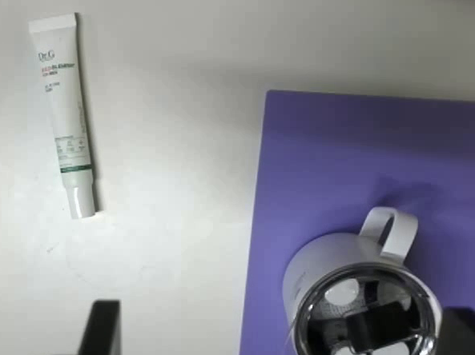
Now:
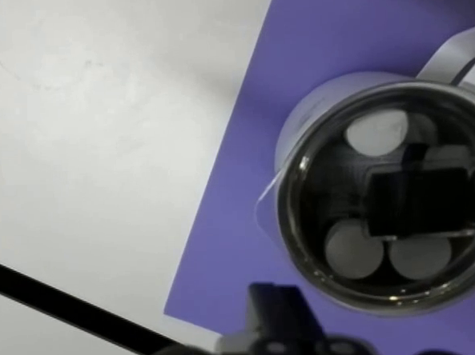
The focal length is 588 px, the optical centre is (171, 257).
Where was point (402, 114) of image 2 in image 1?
[354, 280]
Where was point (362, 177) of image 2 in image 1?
[341, 318]
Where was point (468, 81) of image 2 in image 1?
[385, 250]
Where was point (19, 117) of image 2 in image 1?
hidden
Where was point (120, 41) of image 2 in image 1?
[162, 250]
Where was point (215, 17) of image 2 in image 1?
[221, 222]
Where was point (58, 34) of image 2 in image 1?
[120, 254]
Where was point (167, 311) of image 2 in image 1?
out of view
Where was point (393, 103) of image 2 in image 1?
[345, 275]
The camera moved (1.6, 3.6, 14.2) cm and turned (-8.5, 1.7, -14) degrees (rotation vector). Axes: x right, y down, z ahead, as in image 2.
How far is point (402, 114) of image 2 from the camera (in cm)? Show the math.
In image 1: (354, 280)
Lens distortion: small
Corrected for the turn = (354, 280) rotated by (8.5, -1.7, 14) degrees = (335, 235)
Shift in y = 235 − 114 = 121 px
Pixels from centre = 235 − 257 = -22 px
Depth = (focal length × move down − pixels from centre × move ahead) / shift = (588 × 3.6 − (-22) × 14.2) / 121 = (2116.8 − (-312.4)) / 121 = 2429.2 / 121 = 20.1 cm
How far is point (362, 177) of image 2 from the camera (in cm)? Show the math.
In image 1: (341, 318)
Lens distortion: small
Corrected for the turn = (341, 318) rotated by (8.5, -1.7, 14) degrees = (312, 268)
Shift in y = 268 − 177 = 91 px
Pixels from centre = 268 − 257 = 11 px
Depth = (focal length × move down − pixels from centre × move ahead) / shift = (588 × 3.6 − 11 × 14.2) / 91 = (2116.8 − 156.2) / 91 = 1960.6 / 91 = 21.5 cm
